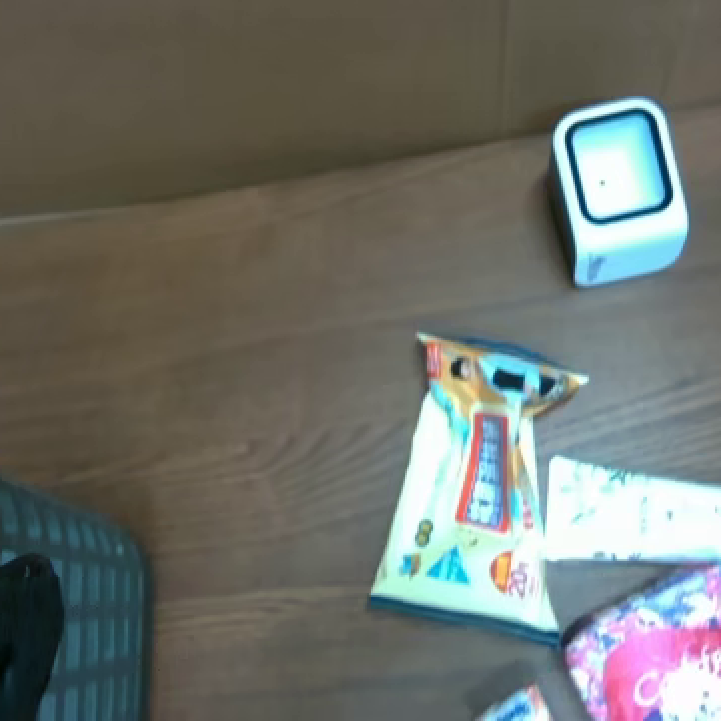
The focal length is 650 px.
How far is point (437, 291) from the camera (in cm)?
58.1
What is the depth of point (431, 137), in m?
0.617
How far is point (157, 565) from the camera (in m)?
0.534
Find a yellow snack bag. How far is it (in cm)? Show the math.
Pixel: (459, 569)
Edges: (463, 622), (514, 348)
Size in pixels = √((514 − 463)² + (622 − 348)²) = 279 px
True size ≈ 20.7 cm
Depth = focal length × true size / size in pixels = 650 × 20.7 / 279 = 48.2 cm
